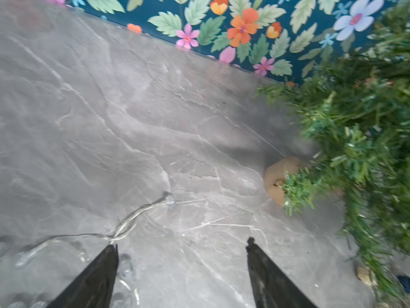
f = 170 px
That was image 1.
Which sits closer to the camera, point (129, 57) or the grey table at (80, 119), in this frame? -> The grey table at (80, 119)
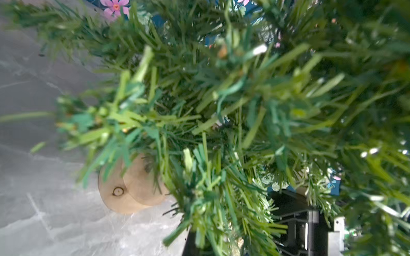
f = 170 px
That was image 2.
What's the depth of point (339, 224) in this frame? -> 0.171 metres
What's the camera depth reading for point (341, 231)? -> 0.172 metres
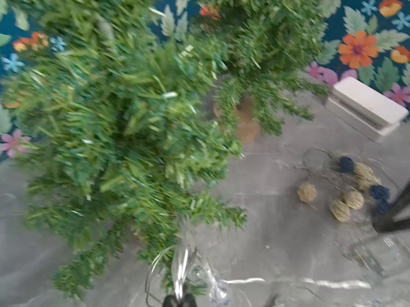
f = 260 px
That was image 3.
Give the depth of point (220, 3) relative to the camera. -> 0.389 metres
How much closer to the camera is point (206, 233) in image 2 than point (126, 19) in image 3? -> 0.119 metres
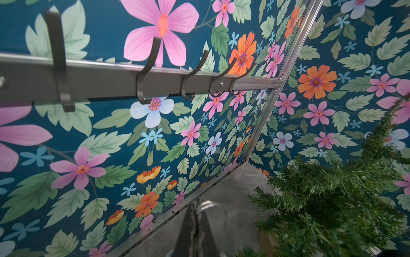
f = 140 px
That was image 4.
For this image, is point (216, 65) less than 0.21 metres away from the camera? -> No
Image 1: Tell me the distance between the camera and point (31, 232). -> 0.176 metres
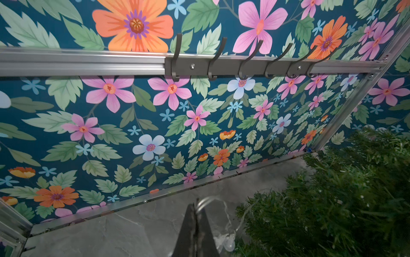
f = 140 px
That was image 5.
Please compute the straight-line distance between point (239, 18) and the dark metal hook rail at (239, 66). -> 0.086 metres
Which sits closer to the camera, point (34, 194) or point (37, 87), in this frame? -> Point (37, 87)
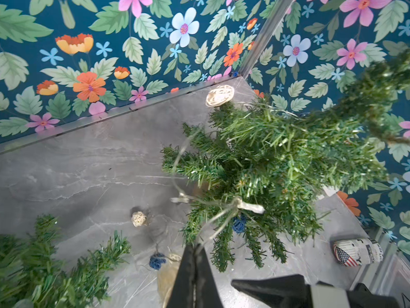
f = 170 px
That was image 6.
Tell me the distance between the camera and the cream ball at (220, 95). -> 0.211 metres
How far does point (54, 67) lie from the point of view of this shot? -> 0.330 metres
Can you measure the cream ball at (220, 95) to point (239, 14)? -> 0.453 metres
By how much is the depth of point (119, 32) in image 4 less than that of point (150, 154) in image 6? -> 0.284 metres
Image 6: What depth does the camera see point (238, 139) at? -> 0.200 metres
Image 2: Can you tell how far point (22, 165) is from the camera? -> 0.162 metres
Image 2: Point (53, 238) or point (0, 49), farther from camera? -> Point (0, 49)
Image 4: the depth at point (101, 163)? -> 0.247 metres
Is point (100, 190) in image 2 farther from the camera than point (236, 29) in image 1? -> No
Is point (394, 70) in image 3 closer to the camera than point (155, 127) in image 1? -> No
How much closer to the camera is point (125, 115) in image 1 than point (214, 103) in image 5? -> 0.107 metres
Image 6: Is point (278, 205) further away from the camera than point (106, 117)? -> No
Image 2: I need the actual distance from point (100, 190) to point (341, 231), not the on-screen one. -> 0.269 metres
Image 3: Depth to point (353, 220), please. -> 0.488 metres
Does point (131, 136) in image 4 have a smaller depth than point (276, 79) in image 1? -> Yes
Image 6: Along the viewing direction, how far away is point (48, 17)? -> 0.273 metres
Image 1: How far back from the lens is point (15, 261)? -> 0.161 metres
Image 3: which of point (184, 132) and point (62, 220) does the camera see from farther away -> Point (62, 220)
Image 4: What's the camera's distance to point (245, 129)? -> 0.667 metres
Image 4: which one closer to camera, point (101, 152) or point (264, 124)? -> Point (101, 152)
